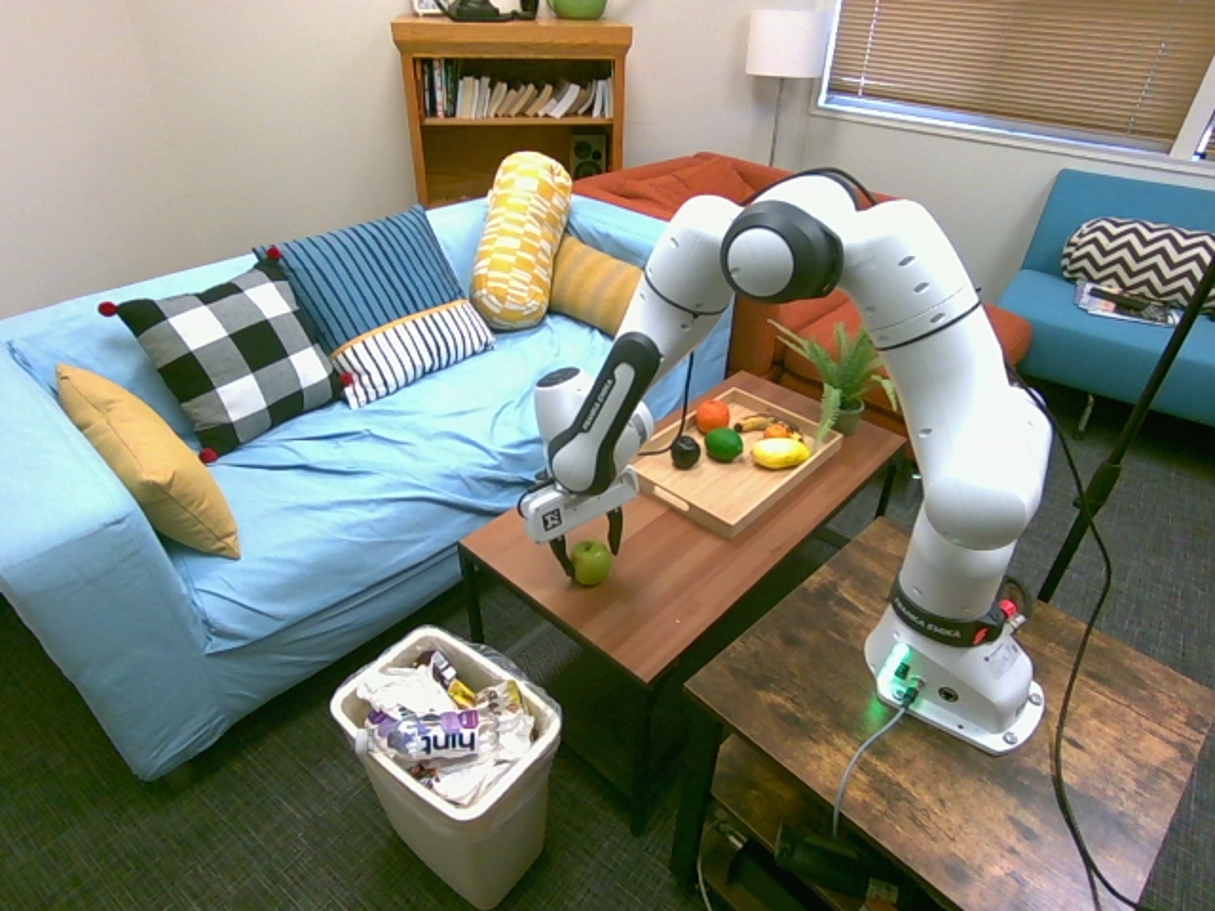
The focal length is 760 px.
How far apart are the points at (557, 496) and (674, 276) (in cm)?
42.1
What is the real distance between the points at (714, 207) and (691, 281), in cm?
8.4
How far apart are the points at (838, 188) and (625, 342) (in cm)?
29.0
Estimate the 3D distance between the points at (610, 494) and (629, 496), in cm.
3.9
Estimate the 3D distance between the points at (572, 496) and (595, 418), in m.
0.24
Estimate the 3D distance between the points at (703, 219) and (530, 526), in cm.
53.7
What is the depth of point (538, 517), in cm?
115.2
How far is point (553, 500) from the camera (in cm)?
115.6
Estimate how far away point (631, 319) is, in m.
0.92
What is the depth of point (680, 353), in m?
0.93
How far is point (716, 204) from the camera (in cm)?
84.6
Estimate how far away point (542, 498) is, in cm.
115.1
